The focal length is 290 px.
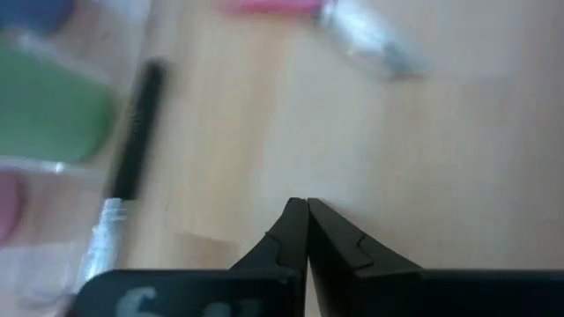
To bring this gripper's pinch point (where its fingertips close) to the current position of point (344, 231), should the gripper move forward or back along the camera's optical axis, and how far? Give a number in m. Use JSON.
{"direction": "back", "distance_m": 0.033}

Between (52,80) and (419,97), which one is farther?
(52,80)

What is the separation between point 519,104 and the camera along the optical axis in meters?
0.095

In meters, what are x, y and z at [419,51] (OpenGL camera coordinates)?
(0.052, 0.042, -0.109)

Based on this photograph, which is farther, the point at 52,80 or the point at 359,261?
the point at 52,80

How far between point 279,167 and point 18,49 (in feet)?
0.401

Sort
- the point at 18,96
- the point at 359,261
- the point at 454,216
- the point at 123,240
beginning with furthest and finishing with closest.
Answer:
the point at 123,240 > the point at 18,96 > the point at 454,216 > the point at 359,261

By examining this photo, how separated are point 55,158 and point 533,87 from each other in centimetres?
19.9

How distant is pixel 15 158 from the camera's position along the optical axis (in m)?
0.124

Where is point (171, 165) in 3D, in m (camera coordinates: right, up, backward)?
(-0.054, -0.002, -0.137)

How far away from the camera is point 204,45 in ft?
0.467

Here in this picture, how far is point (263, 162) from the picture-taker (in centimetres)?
12.2

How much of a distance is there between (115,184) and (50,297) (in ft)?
0.223

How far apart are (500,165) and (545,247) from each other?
0.027m

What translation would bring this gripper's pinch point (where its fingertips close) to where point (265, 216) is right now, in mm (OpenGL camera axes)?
(-18, -4, -8)

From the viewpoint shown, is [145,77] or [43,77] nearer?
[43,77]

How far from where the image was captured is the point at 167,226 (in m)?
0.132

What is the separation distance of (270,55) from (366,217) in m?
0.081

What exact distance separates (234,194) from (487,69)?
4.23 inches

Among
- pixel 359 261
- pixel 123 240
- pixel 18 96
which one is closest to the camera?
pixel 359 261

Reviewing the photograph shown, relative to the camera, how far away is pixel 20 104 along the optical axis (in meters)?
0.118

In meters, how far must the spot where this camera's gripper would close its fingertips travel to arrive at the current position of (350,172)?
0.021

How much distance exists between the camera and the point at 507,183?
92 mm

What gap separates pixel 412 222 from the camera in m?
0.100

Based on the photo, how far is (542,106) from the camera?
0.305ft

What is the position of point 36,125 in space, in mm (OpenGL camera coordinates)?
(-109, 16, -124)

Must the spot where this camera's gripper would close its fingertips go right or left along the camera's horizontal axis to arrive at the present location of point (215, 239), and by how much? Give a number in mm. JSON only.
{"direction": "left", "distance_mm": 40}
